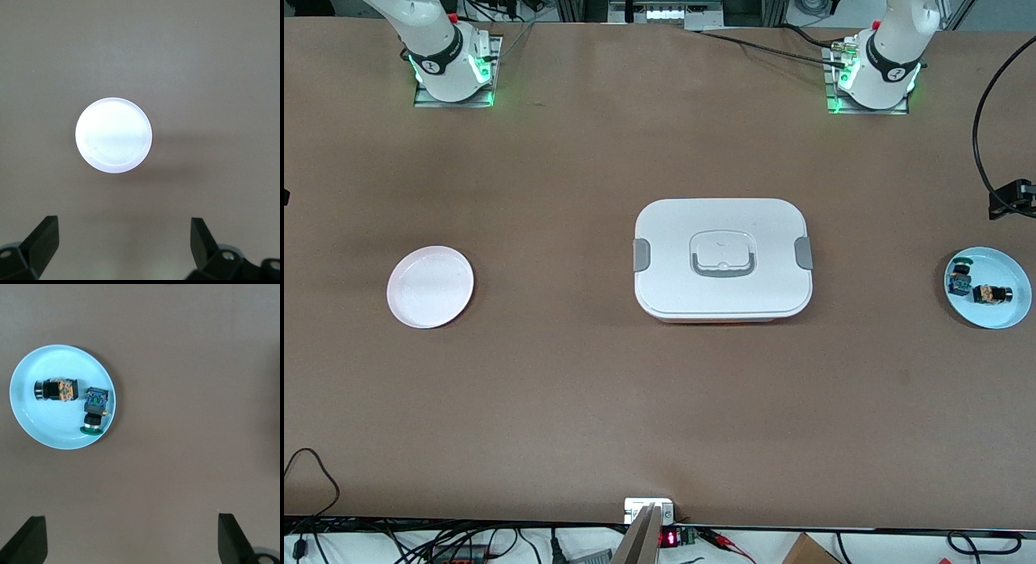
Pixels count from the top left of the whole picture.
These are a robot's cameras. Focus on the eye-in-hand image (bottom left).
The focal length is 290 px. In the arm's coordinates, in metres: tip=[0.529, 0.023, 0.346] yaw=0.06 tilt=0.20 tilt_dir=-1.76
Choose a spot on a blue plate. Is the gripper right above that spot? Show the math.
Blue plate: pixel (31, 424)
Where the gripper would land: (156, 388)
Gap right in the picture ≈ -0.228 m
Gap up in the picture ≈ -0.062 m
Picture right, in the arm's axes = (cos(yaw), sin(yaw)) = (cos(0.06), sin(0.06)) = (0.998, 0.060)
Picture up, in the arm's axes = (-sin(yaw), cos(yaw)) = (-0.060, 0.998)
Move = gap right × picture right + gap up × picture up = -0.228 × (0.998, 0.060) + (-0.062) × (-0.060, 0.998) = (-0.224, -0.076) m
Target = tip + move = (0.529, 0.023) + (-0.224, -0.076) = (0.305, -0.053) m
Distance to move = √((-0.224)² + (-0.076)²) = 0.237 m
Lined up (within 0.02 m)? 0.237 ≥ 0.02, so no
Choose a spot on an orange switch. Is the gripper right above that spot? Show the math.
Orange switch: pixel (56, 389)
Where the gripper would land: (156, 388)
Gap right in the picture ≈ -0.164 m
Gap up in the picture ≈ 0.008 m
Picture right, in the arm's axes = (cos(yaw), sin(yaw)) = (cos(0.06), sin(0.06)) = (0.998, 0.060)
Picture up, in the arm's axes = (-sin(yaw), cos(yaw)) = (-0.060, 0.998)
Move = gap right × picture right + gap up × picture up = -0.164 × (0.998, 0.060) + 0.008 × (-0.060, 0.998) = (-0.164, -0.002) m
Target = tip + move = (0.529, 0.023) + (-0.164, -0.002) = (0.365, 0.021) m
Distance to move = √((-0.164)² + (-0.002)²) = 0.164 m
Lined up (within 0.02 m)? 0.164 ≥ 0.02, so no
